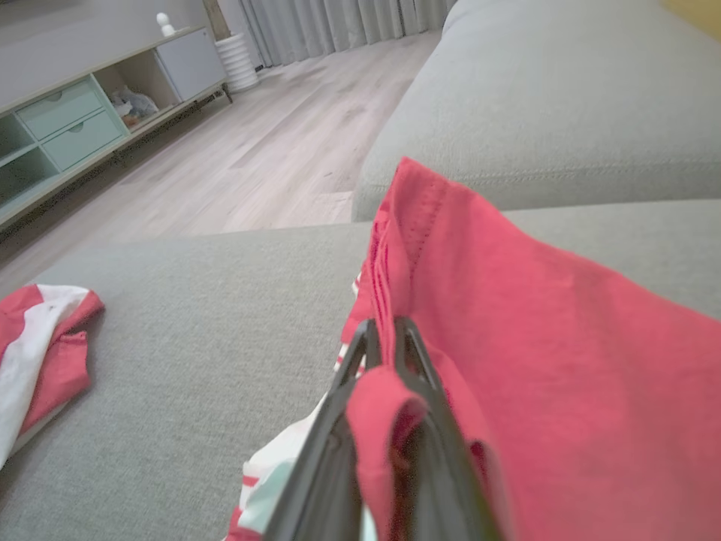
What's the distance to the surface at (57, 419) from the camera position?

Approximately 24 centimetres.

How far back from the lens is the surface at (128, 518)?

I'd estimate 17 centimetres.

hey which is further back, the surface at (165, 272) or the surface at (56, 297)

The surface at (165, 272) is farther.

What is the depth value of the surface at (230, 128)?

I'd say 227 centimetres.

Find the distance between the surface at (165, 272) and the surface at (57, 419).

It comes to 16 centimetres.

